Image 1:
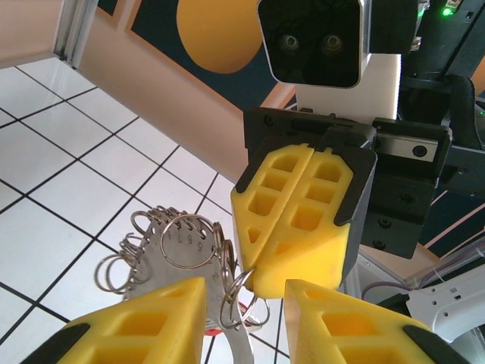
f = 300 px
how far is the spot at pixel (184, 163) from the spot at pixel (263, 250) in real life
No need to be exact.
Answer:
51 cm
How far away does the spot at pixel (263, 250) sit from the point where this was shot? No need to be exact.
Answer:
11 cm
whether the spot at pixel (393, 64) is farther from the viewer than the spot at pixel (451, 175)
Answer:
No
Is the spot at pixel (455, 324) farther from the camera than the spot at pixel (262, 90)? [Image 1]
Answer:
No
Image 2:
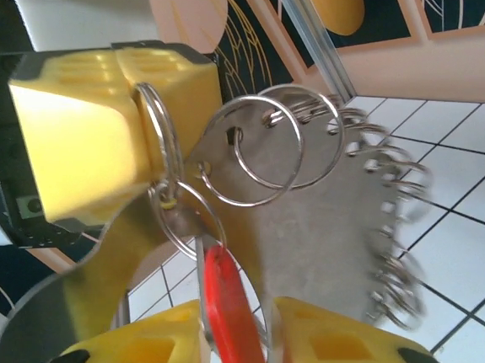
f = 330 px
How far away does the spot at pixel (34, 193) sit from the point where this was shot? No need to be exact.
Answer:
13 cm
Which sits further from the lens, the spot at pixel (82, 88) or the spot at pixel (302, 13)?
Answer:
The spot at pixel (302, 13)
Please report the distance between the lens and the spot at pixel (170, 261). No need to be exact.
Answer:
74 cm
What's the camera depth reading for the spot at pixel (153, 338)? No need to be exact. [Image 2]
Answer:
7 cm
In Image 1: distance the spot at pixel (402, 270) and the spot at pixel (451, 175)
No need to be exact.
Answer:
69 cm
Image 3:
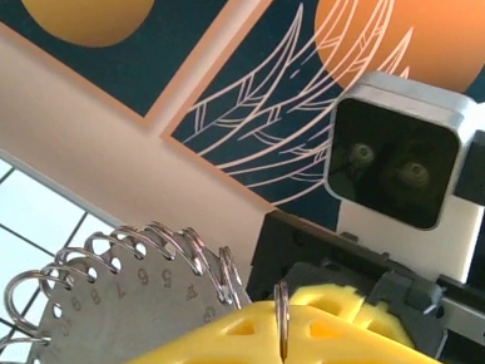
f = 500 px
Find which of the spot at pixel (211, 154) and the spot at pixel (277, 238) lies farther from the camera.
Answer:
The spot at pixel (211, 154)
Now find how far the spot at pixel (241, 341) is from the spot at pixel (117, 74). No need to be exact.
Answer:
61 cm
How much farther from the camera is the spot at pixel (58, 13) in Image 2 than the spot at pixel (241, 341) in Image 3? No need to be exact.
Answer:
4 cm
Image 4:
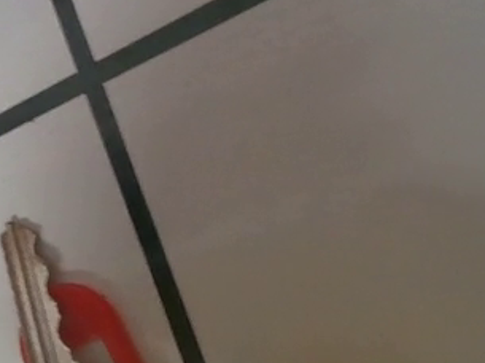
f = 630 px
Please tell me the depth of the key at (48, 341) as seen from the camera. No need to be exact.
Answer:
11 cm
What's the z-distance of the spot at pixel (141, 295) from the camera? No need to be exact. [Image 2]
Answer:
70 cm
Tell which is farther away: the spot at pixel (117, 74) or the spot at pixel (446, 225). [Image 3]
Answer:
The spot at pixel (117, 74)
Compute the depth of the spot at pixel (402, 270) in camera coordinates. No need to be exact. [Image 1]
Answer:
79 cm
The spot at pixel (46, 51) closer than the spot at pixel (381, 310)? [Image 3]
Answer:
No
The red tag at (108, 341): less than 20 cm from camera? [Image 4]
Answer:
Yes
